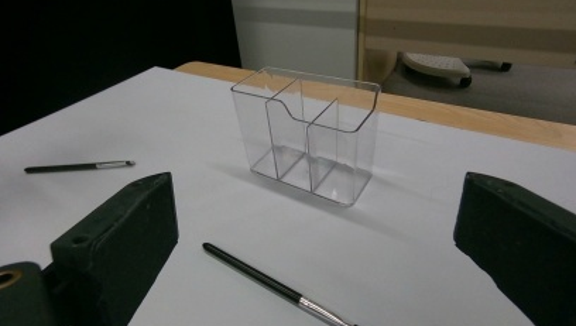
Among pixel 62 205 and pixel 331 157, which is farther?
pixel 62 205

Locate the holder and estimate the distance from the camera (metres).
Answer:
(307, 137), 0.266 metres

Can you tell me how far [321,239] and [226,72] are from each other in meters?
0.49

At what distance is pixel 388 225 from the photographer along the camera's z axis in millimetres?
271

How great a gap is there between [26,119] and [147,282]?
1.41 metres

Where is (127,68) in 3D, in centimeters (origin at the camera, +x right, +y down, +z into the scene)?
(-73.0, -43.1, 139.1)

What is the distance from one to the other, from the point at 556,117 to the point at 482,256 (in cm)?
176.1

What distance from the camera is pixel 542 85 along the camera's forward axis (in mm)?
1609

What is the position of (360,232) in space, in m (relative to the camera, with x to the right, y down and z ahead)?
(0.064, 0.061, 0.268)

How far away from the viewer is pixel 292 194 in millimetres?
314

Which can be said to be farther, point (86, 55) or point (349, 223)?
point (86, 55)

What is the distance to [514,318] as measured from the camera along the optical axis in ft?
0.66

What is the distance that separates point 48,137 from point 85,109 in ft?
0.29

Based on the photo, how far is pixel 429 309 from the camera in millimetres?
210

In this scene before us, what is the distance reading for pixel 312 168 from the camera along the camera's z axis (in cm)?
28.8

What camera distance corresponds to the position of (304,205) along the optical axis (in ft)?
0.99

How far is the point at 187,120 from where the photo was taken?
462mm
